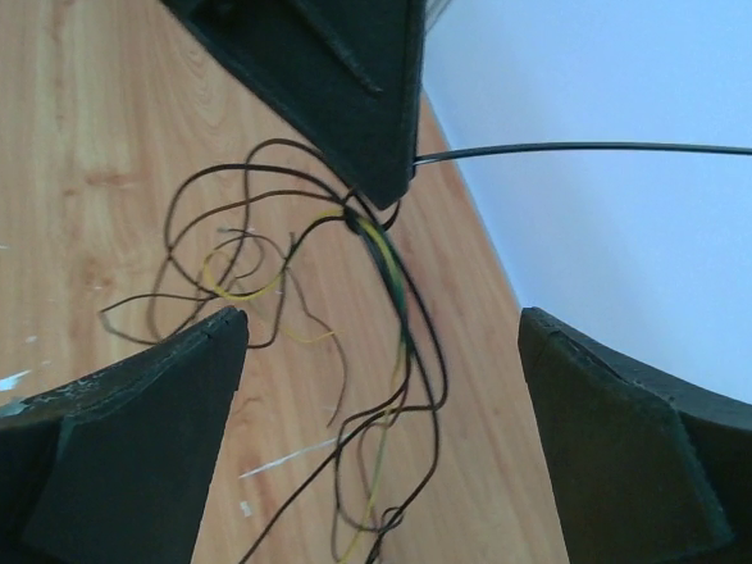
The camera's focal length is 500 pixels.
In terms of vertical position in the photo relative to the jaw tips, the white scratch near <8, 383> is further down.
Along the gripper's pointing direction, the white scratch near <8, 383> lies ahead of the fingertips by 0.046 meters.
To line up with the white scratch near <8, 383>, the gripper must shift left.
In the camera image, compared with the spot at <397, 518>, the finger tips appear higher.
